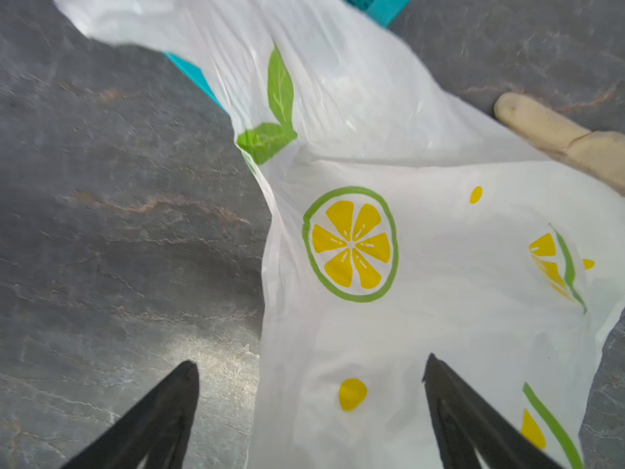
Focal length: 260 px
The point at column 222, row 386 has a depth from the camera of 0.257 m.
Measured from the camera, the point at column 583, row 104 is 0.277 m away.
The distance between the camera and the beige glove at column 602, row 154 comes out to 0.266 m.
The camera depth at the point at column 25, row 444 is 0.249 m.
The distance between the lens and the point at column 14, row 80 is 0.259 m.
